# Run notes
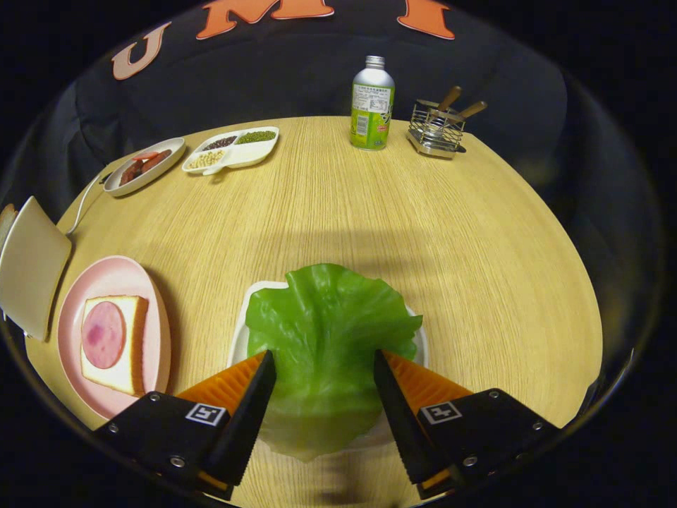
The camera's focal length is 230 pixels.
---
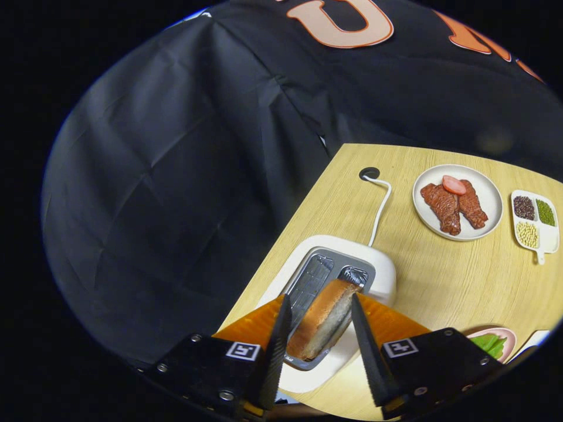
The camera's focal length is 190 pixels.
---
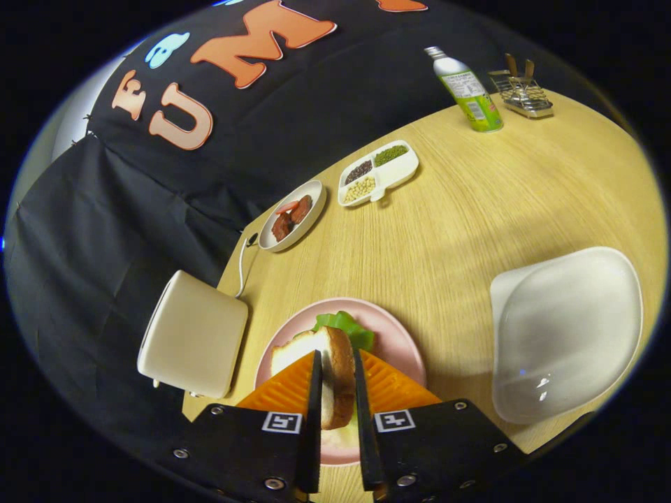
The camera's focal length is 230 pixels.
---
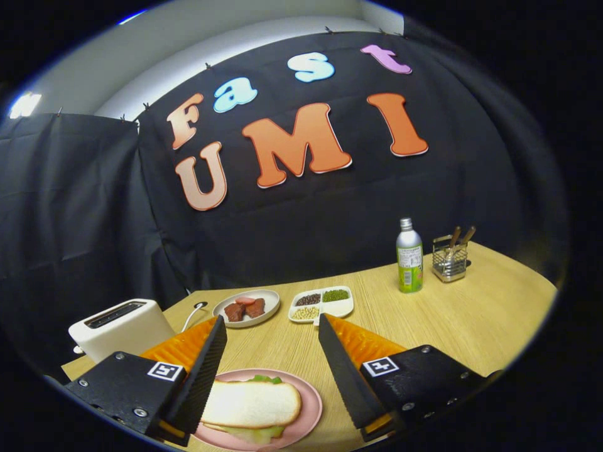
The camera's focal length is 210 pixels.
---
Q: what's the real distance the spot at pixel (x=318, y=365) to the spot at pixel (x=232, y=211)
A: Approx. 74.7 cm
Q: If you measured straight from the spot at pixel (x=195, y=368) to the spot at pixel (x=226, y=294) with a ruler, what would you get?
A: Approx. 69.8 cm
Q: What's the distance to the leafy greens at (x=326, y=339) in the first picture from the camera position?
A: Approx. 13.6 cm
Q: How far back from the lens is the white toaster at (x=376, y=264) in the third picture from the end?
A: Approx. 15.4 cm
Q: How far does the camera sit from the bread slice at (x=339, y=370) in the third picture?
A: Approx. 11.7 cm
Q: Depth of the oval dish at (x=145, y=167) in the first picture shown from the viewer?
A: Approx. 31.5 cm
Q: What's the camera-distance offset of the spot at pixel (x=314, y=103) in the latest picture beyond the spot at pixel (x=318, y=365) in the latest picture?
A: Approx. 40.8 cm
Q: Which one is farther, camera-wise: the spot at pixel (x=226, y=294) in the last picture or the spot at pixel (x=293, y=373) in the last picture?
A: The spot at pixel (x=226, y=294) in the last picture
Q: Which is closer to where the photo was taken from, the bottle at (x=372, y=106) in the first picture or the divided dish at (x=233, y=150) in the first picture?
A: The bottle
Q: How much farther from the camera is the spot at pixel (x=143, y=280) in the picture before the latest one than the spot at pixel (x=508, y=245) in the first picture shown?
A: 48.2 cm
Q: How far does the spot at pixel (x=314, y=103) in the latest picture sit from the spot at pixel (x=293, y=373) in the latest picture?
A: Approx. 92.7 cm
